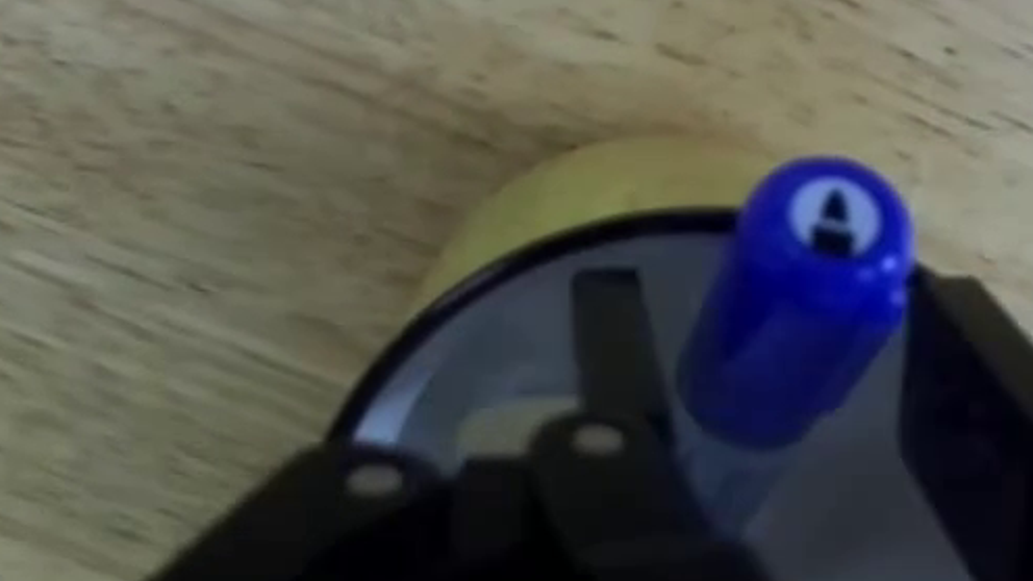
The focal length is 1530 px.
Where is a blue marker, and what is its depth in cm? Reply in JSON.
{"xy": [784, 348], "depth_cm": 15.5}
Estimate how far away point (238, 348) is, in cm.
26.6
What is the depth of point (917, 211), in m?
0.256
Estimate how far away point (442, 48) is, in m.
0.253
